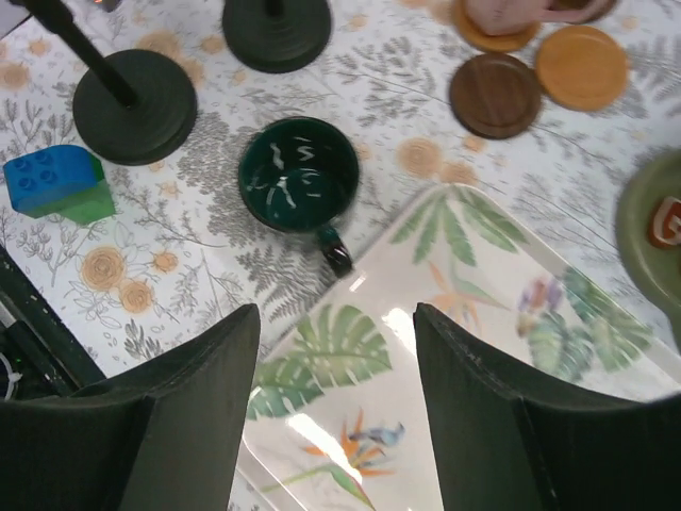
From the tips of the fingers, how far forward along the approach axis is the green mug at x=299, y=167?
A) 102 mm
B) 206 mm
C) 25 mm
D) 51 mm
B) 206 mm
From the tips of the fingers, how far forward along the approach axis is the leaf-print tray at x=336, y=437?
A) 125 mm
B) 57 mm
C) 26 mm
C) 26 mm
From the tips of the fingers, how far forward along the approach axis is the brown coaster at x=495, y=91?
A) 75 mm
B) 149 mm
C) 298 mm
C) 298 mm
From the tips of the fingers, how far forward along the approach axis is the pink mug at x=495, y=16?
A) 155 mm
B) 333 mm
B) 333 mm
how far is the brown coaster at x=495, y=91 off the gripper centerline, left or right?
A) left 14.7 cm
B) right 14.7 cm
B) right 14.7 cm
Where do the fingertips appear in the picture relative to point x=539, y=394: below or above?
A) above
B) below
A) above
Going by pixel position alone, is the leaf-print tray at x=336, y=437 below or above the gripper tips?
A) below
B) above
A) below
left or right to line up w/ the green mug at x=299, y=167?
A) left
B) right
A) left
